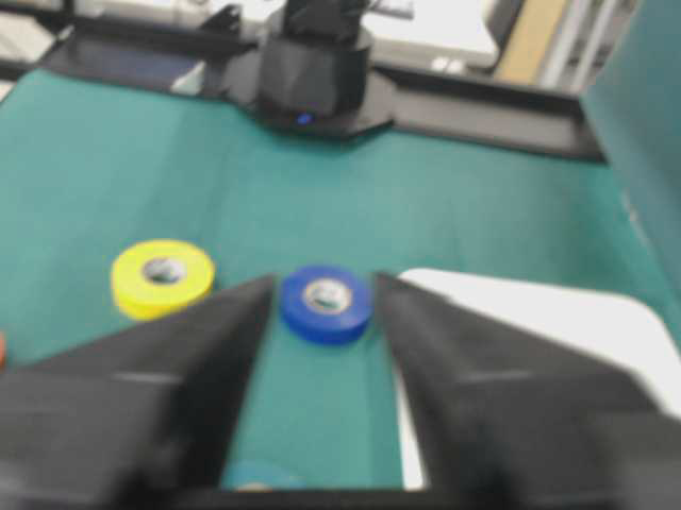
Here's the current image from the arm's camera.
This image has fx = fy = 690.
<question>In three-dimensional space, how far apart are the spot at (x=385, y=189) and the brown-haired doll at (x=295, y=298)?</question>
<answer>There isn't a brown-haired doll in this view.</answer>
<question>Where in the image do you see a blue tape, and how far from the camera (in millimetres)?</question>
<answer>(x=325, y=320), 514 mm</answer>
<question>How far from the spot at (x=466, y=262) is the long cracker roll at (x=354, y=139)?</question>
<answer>I'd need a view that shows the long cracker roll, and this one doesn't.</answer>
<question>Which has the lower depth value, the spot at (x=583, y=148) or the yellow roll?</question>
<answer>That would be the yellow roll.</answer>
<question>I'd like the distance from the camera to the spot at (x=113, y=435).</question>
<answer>Looks like 79 mm.</answer>
